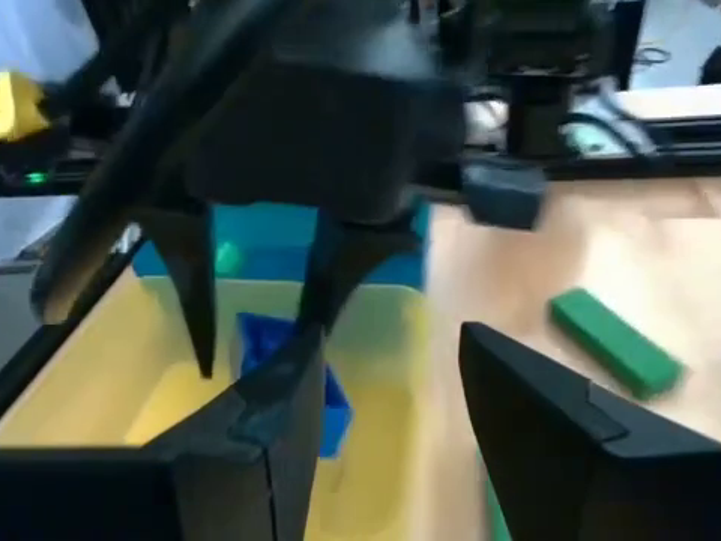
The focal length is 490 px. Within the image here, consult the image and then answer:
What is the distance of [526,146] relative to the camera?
420 mm

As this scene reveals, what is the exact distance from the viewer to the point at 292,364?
0.270ft

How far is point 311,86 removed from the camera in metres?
0.093

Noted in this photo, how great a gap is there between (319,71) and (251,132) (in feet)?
0.062

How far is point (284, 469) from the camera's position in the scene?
66mm

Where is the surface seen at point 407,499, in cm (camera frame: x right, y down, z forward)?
(2.3, 11.0, 23.5)

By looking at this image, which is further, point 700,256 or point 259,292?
point 700,256

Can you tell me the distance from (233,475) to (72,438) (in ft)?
0.865

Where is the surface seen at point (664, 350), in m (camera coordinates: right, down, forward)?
(0.163, 0.043, 0.265)

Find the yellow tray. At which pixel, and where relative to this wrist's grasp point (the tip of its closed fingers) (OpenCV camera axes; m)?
(165, 397), offset (-0.130, 0.062, 0.194)

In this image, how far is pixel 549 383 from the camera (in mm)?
76

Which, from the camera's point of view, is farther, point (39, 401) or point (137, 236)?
point (137, 236)

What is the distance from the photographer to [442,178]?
0.156 m

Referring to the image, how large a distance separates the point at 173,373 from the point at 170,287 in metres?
0.062

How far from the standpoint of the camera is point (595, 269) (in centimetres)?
34.4

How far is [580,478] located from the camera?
6.3 cm

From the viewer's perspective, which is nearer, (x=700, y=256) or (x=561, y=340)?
(x=561, y=340)

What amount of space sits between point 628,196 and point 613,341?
18.7 cm
